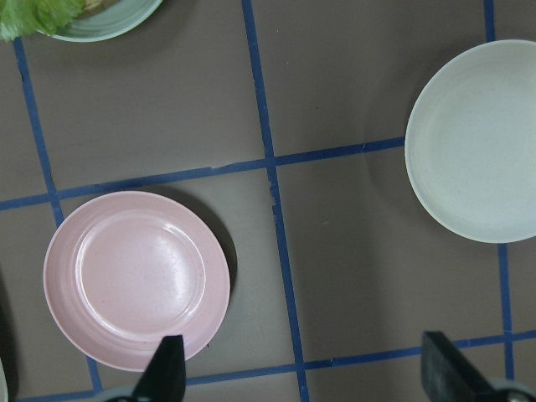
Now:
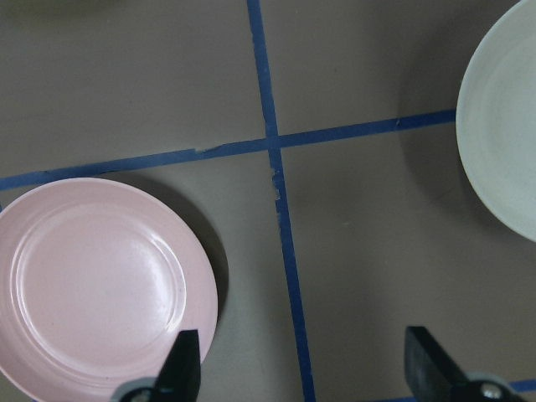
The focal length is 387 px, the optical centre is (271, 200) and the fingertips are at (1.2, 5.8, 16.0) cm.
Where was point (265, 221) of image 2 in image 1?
[265, 221]
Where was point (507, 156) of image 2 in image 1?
[445, 171]
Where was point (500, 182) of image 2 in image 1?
[439, 191]
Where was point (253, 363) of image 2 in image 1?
[255, 330]
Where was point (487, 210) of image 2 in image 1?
[426, 212]
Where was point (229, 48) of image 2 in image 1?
[236, 91]
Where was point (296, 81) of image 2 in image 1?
[287, 116]
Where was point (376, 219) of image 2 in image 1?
[348, 219]
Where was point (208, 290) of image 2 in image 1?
[222, 274]
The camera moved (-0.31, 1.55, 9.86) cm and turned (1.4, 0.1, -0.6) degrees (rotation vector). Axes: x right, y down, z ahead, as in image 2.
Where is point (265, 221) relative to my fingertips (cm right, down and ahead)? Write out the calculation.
In image 1: (265, 221)
Lens distortion: small
With the camera's turn undone = (265, 221) rotated by (-1.4, -0.1, 0.6) degrees = (264, 230)
Shift in y = 230 - 221 = 9 px, too small to triangulate
Depth by eye ~ 31.1 cm
Right of the camera = (x - centre x) * depth / focal length = (265 - 271) * 31.1 / 387 = -0.5 cm
Down from the camera = (y - centre y) * depth / focal length = (221 - 200) * 31.1 / 387 = 1.7 cm
From the fingertips = (right, down, depth) - fingertips = (-0.5, 1.7, 31.1) - (1.2, 5.8, 16.0) = (-1.7, -4.1, 15.1) cm
Would the fingertips close on that exact spot? no
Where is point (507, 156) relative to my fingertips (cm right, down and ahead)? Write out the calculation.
In image 1: (445, 171)
Lens distortion: small
With the camera's turn undone = (445, 171) rotated by (-1.4, -0.1, 0.6) degrees = (444, 182)
Shift in x = 444 - 507 = -63 px
Pixels from centre = 444 - 271 = 173 px
Depth = (focal length * move right - pixels from centre * move ahead) / shift = (387 * (-0.31) - 173 * 9.86) / (-63) = (-119.97 - 1705.78) / (-63) = -1825.75 / (-63) = 29.0 cm
Right of the camera = (x - centre x) * depth / focal length = (507 - 271) * 29.0 / 387 = 17.7 cm
Down from the camera = (y - centre y) * depth / focal length = (156 - 200) * 29.0 / 387 = -3.3 cm
From the fingertips = (right, down, depth) - fingertips = (17.7, -3.3, 29.0) - (1.2, 5.8, 16.0) = (16.5, -9.1, 13.0) cm
Would the fingertips close on that exact spot? no
